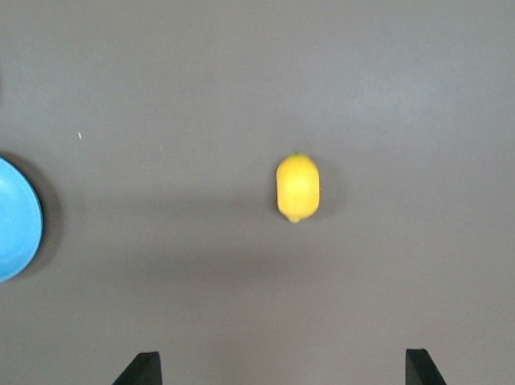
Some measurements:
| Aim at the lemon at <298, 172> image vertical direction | up |
